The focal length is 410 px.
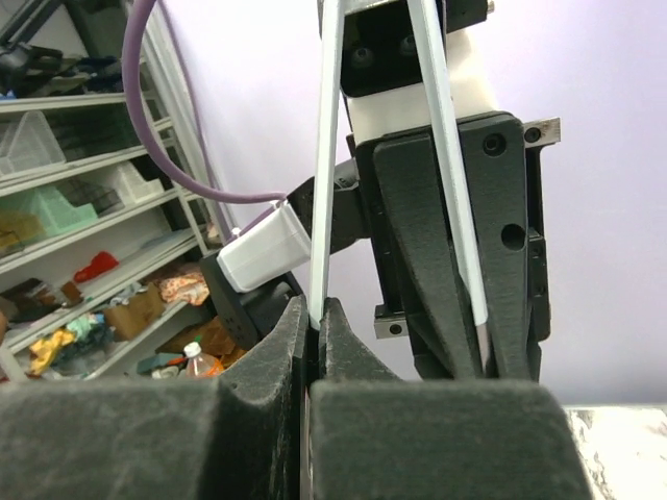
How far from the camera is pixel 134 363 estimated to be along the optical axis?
2.74m

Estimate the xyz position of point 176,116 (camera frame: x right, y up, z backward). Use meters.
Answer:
(-0.273, 0.233, -0.691)

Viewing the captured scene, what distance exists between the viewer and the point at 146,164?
110.98 inches

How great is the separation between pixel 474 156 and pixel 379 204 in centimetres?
4.3

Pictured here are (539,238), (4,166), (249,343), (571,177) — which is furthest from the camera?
(4,166)

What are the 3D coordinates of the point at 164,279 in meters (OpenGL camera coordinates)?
(-1.149, -0.178, -2.710)

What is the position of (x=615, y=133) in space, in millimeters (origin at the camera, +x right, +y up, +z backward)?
(370, 158, -535)

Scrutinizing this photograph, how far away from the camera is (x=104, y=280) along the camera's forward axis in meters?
2.39

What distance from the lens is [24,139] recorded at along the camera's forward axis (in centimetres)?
203.3

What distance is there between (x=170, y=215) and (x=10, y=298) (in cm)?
126.9

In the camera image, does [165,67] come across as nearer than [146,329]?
Yes

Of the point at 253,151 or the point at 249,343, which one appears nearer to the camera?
the point at 249,343

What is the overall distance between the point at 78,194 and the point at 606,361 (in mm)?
2648

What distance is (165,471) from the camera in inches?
1.24

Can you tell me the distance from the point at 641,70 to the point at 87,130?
2.83 meters

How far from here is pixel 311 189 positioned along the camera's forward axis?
0.981 feet

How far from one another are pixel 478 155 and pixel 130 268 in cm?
270.6

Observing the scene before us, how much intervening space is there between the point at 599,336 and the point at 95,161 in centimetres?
254.6

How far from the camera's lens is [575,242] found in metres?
0.61

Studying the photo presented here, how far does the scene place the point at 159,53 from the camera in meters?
0.66

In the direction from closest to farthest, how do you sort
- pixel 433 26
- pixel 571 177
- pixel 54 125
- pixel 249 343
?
pixel 433 26
pixel 249 343
pixel 571 177
pixel 54 125

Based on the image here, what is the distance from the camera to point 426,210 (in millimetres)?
147

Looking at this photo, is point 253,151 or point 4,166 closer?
point 253,151
